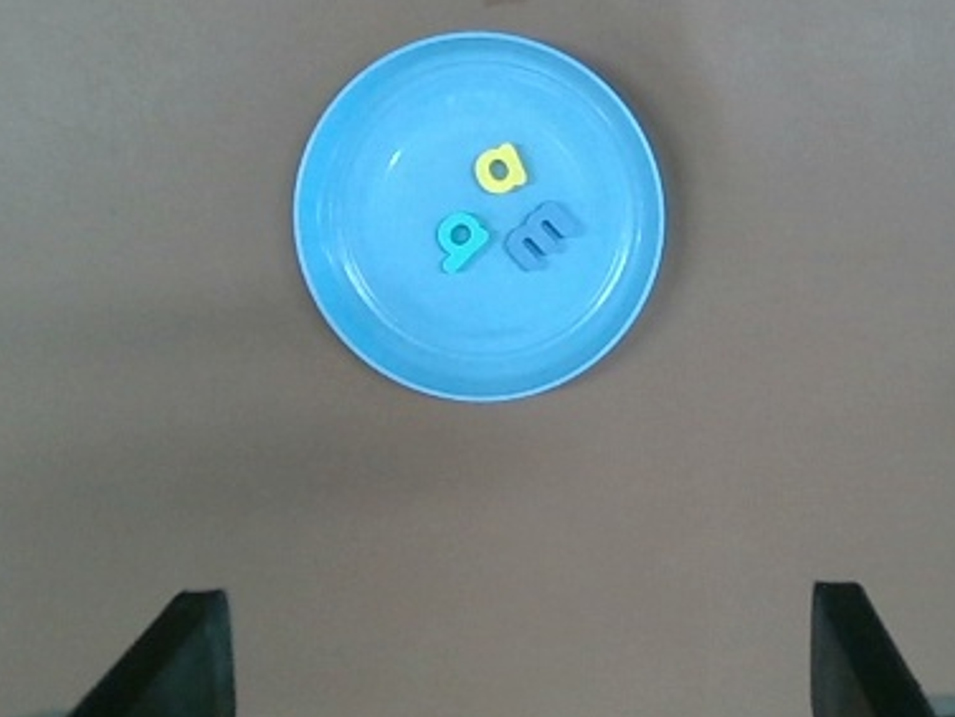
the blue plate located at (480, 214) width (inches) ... 7.9
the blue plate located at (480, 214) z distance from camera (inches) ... 21.3
